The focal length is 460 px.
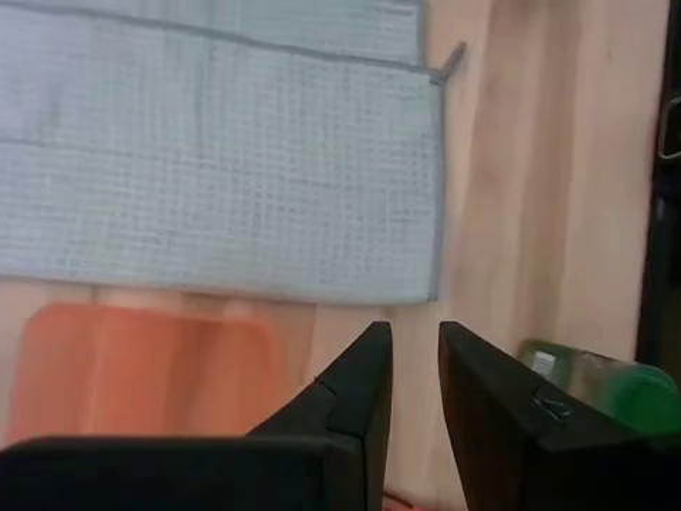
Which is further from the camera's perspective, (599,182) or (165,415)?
(599,182)

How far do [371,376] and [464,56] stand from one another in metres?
0.31

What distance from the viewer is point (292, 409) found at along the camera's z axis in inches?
2.60

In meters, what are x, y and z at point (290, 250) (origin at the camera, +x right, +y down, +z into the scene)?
(-0.033, -0.003, 0.306)

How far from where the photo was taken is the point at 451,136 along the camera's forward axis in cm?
32.2

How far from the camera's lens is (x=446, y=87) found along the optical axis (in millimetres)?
324

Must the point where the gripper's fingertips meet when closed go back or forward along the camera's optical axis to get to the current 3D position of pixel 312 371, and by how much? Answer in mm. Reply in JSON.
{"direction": "forward", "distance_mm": 199}

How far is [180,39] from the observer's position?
0.32 m

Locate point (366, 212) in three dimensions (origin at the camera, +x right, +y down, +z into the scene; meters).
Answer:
(0.018, -0.029, 0.311)

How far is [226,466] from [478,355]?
5.9 cm

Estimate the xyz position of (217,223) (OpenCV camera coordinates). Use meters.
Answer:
(-0.079, -0.021, 0.306)

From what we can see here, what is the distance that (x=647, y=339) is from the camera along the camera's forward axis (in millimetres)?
317

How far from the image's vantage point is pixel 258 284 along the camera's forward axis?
302 mm

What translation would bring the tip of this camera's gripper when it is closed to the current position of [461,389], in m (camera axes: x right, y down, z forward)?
(0.004, 0.004, -0.026)

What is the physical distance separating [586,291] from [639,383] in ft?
0.40

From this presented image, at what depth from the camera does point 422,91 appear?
12.59 inches

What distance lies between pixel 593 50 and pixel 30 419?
46.3 centimetres

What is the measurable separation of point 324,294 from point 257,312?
4.6 cm

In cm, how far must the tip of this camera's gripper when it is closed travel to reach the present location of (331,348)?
20.6

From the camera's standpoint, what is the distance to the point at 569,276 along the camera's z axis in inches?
12.56

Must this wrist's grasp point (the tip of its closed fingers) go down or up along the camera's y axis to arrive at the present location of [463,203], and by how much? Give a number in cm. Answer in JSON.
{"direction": "up", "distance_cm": 5.7}

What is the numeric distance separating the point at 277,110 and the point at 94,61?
0.12m

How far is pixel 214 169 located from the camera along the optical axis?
0.31m
